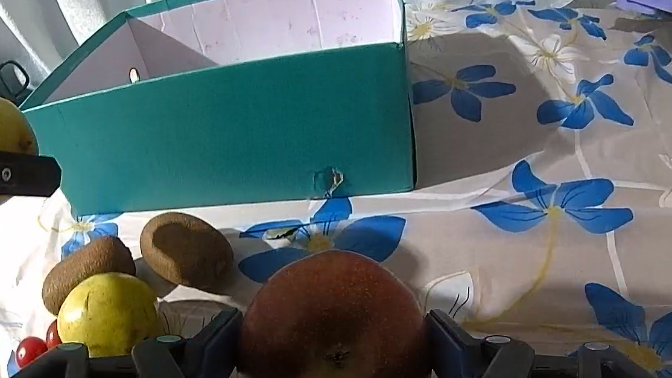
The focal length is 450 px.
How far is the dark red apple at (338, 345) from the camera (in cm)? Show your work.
Actual size ≈ 5.0 cm
Edges: (239, 345), (428, 345)
Size in the image = 428 − 239 = 189 px
Distance from the camera = focal length × actual size / size in the image = 450 × 5.0 / 189 = 11.9 cm
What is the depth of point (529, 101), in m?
0.36
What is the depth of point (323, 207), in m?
0.31
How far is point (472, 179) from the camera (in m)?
0.30
